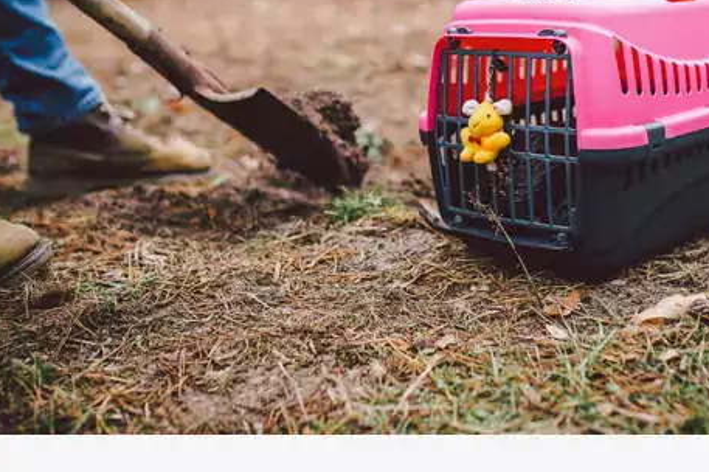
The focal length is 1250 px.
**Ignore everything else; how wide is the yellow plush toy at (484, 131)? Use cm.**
5.5 cm.

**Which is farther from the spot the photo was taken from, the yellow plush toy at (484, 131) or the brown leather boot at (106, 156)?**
The brown leather boot.

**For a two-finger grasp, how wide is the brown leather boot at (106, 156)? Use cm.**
12.0 cm.

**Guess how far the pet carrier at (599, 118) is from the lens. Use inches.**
54.3 in.

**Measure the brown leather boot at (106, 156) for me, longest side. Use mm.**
263 mm.

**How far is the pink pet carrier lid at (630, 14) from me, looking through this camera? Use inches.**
56.0 in.

